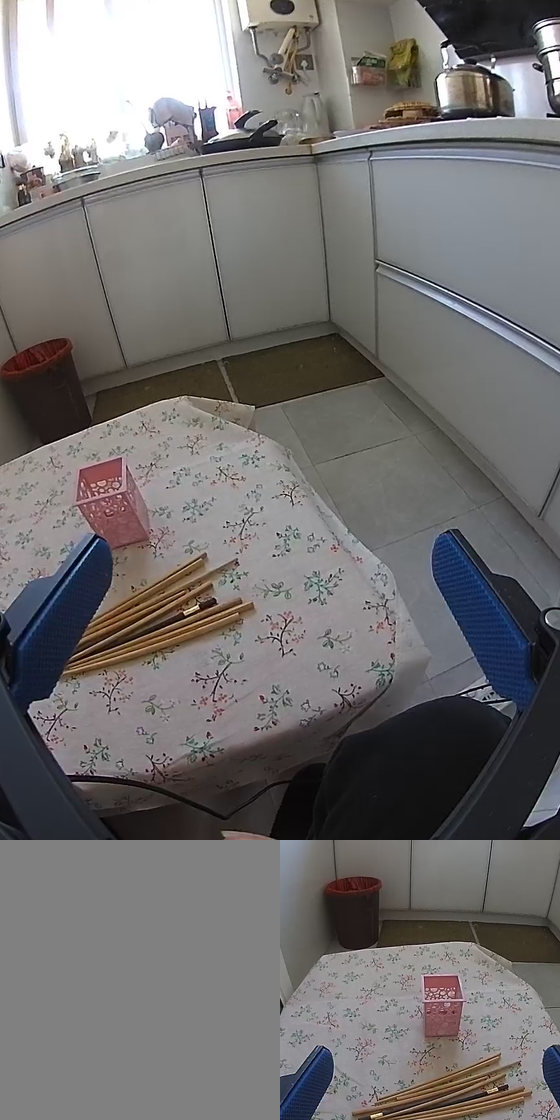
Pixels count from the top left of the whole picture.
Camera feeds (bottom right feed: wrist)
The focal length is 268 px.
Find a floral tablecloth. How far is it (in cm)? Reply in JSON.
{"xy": [362, 1022], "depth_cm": 54.0}
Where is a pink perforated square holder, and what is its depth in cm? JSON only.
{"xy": [442, 1011], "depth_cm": 48.4}
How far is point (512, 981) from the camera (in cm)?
68.2
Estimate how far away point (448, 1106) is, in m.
0.398
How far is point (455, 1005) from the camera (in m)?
0.475
